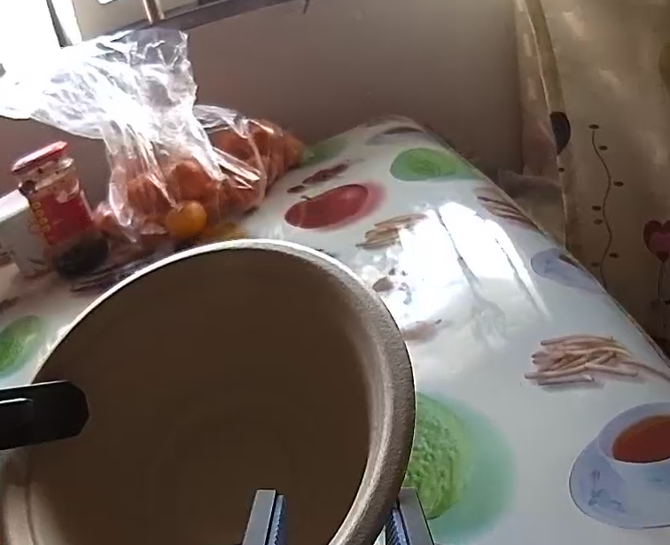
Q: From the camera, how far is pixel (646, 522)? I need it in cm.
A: 17.6 cm
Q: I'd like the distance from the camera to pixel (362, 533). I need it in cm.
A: 10.1 cm
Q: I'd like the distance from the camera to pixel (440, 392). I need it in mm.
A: 274 mm
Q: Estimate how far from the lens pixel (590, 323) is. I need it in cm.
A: 28.5 cm
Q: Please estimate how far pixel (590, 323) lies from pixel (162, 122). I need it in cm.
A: 46.0 cm
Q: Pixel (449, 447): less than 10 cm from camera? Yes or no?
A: No
